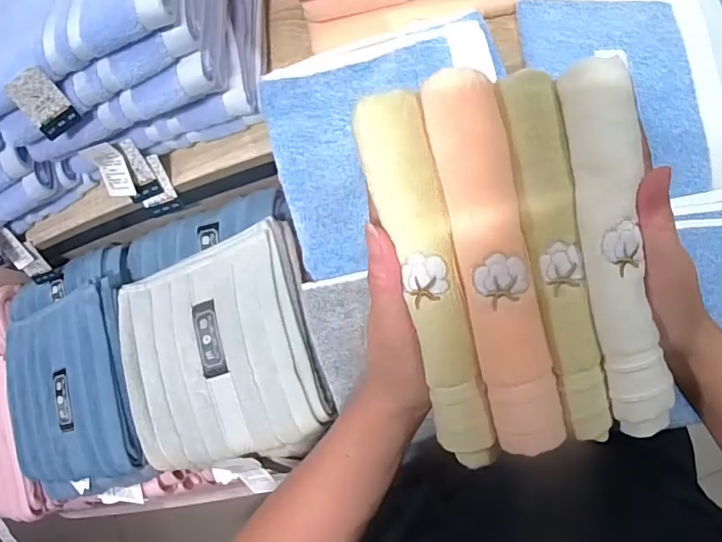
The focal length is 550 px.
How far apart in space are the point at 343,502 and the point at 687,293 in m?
0.222

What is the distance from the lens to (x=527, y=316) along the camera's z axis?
0.776 ft

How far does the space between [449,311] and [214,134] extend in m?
0.285

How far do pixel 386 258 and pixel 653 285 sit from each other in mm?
126

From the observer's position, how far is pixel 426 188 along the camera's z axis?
0.242m

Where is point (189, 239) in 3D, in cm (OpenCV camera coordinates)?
(-16.7, -3.0, 51.2)

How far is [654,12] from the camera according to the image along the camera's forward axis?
358 millimetres

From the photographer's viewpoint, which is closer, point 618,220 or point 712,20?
point 618,220

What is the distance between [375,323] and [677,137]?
0.878 feet

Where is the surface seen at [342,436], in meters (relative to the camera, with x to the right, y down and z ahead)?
(-0.014, 0.093, 0.306)

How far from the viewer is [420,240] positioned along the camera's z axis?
24.5 centimetres

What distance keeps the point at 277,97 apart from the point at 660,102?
29.2cm

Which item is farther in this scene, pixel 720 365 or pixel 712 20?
pixel 712 20

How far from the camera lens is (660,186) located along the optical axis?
21.9 centimetres

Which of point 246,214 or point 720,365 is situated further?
point 246,214

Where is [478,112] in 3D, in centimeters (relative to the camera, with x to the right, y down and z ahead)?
(5.0, -7.0, 23.2)

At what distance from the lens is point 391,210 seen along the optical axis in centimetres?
24.9

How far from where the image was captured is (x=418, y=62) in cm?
38.9

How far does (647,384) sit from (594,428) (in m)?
0.036

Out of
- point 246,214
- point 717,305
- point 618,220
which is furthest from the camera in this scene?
point 246,214

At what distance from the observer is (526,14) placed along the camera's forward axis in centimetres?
38.1

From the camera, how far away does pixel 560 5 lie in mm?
372

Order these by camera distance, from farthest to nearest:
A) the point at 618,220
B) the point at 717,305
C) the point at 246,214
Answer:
the point at 246,214 → the point at 717,305 → the point at 618,220
